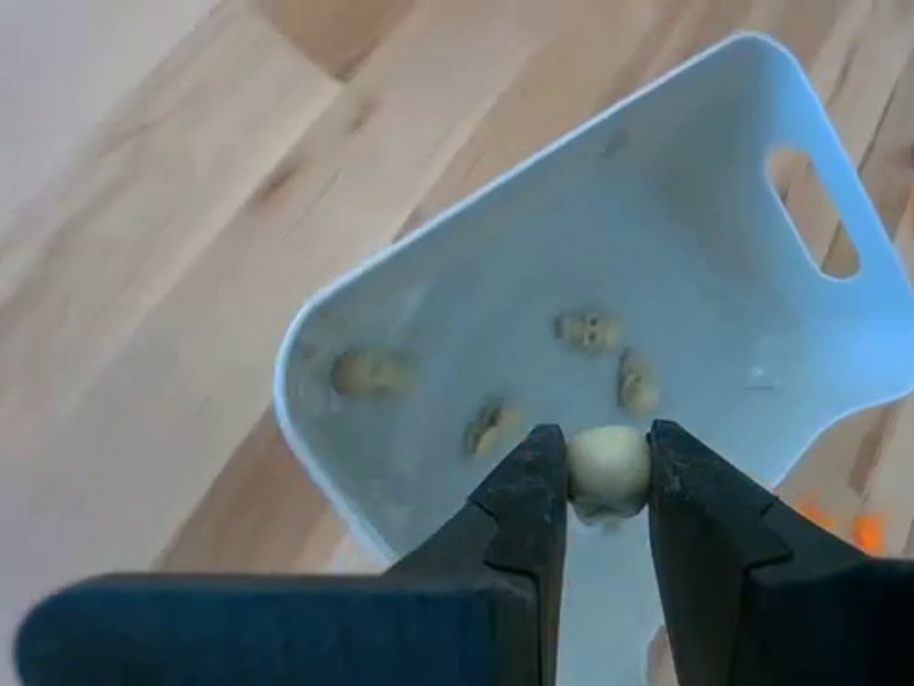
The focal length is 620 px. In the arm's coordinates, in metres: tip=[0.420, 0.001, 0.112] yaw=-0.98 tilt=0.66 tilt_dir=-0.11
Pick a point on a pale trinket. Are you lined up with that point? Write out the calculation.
Pale trinket: at (606, 467)
Where the gripper would land, going straight down: (426, 446)
Offset right in the image ≈ -0.007 m, after correcting for the viewing angle (in raw pixels, the point is right of the landing spot)
Offset up in the image ≈ -0.001 m
Image right, in the arm's axes = (cos(yaw), sin(yaw)) = (cos(-0.98), sin(-0.98)) = (0.557, -0.830)
Image up, in the arm's axes = (-sin(yaw), cos(yaw)) = (0.830, 0.557)
Move = offset right × image right + offset up × image up = -0.007 × (0.557, -0.830) + (-0.001) × (0.830, 0.557) = (-0.005, 0.005) m
Target = tip + move = (0.420, 0.001) + (-0.005, 0.005) = (0.415, 0.006) m
Distance to move = √((-0.005)² + 0.005²) = 0.007 m
Lined up (within 0.02 m)? 0.007 < 0.02, so yes
